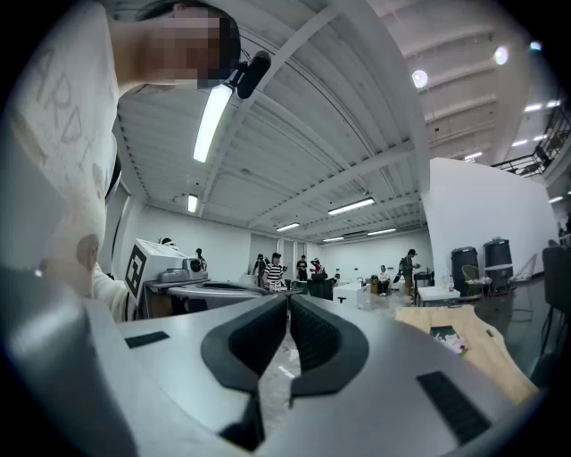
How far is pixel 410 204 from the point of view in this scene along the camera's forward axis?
11.052 feet

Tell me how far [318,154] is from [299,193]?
1.317 metres

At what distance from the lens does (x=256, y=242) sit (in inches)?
223.70

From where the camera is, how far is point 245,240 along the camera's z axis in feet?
17.938

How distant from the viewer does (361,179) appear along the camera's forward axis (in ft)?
7.406

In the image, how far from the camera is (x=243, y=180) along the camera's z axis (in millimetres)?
2815

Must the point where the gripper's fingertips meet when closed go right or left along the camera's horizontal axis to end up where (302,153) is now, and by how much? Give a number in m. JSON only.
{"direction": "right", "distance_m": 0.247}

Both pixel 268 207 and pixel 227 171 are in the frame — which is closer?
pixel 227 171

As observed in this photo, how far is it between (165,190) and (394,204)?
6395 mm

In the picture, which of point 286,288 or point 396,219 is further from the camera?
point 396,219

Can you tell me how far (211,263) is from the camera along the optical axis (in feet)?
14.901

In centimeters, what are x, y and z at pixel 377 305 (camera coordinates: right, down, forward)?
(264.5, 226.7, 321.3)

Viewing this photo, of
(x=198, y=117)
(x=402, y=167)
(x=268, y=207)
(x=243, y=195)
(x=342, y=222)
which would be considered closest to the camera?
(x=198, y=117)

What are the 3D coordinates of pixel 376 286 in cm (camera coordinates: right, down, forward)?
(347.8, 230.2, 452.2)

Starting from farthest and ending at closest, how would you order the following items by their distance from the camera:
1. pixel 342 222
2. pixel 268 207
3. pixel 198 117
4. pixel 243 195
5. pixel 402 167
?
1. pixel 342 222
2. pixel 268 207
3. pixel 243 195
4. pixel 402 167
5. pixel 198 117

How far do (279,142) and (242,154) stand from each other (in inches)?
27.53

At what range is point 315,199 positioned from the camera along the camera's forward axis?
358.5cm

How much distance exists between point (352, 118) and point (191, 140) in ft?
7.880

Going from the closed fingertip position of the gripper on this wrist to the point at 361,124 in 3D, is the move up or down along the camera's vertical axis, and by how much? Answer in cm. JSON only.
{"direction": "up", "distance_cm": 147.9}

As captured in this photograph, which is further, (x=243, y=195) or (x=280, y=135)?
(x=243, y=195)

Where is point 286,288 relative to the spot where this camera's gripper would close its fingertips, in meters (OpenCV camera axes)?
(-0.011, 1.175, 2.508)

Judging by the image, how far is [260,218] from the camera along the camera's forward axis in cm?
481.4

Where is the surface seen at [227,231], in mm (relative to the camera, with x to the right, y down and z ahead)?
(-2384, 122, 5121)

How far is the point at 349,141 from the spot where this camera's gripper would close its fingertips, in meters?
2.359

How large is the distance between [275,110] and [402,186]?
3.237 m

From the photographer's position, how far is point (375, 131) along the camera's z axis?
150.2 centimetres

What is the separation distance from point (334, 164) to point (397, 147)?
3.663 ft
